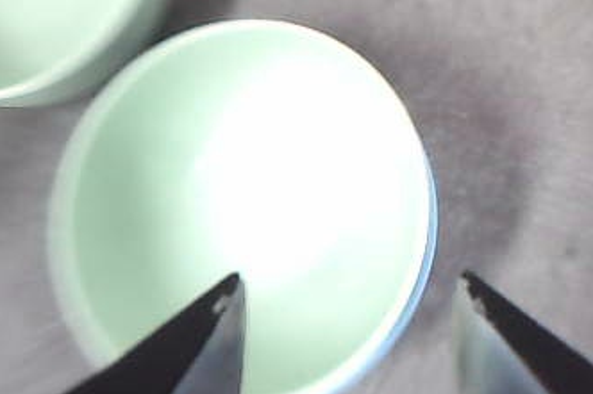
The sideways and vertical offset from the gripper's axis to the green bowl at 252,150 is 4 centimetres left and 6 centimetres down.
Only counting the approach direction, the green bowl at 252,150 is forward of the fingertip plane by 20 centimetres.
